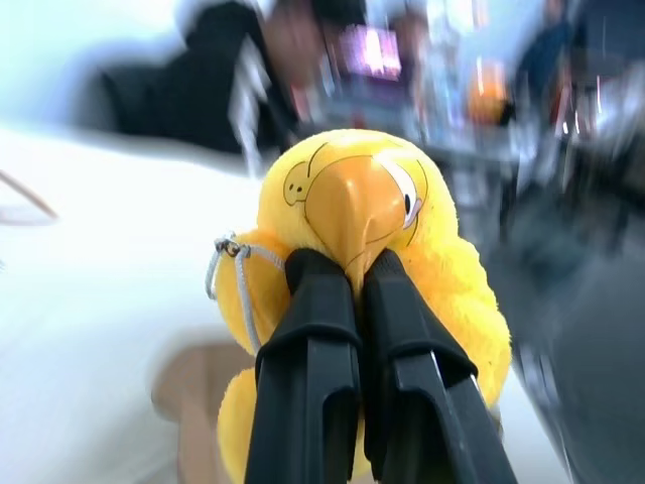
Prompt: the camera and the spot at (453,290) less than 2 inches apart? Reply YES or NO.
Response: NO

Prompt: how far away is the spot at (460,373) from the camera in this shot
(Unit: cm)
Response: 6 centimeters

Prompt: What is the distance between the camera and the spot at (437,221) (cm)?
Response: 11 centimeters

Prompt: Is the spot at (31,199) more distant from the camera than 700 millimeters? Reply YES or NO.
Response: NO

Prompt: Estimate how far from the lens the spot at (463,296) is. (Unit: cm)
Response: 11 centimeters

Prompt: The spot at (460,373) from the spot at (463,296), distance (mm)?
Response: 48 millimeters

